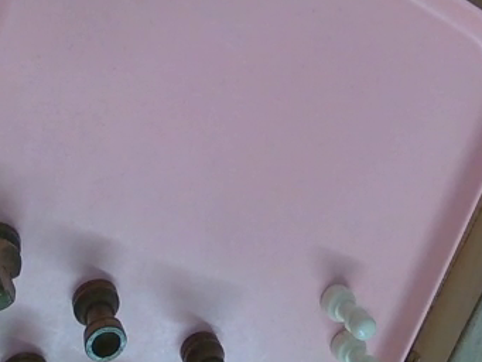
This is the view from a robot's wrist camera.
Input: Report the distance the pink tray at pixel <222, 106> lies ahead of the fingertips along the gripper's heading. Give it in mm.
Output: 125
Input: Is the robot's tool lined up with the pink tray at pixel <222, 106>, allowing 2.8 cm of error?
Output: Yes.
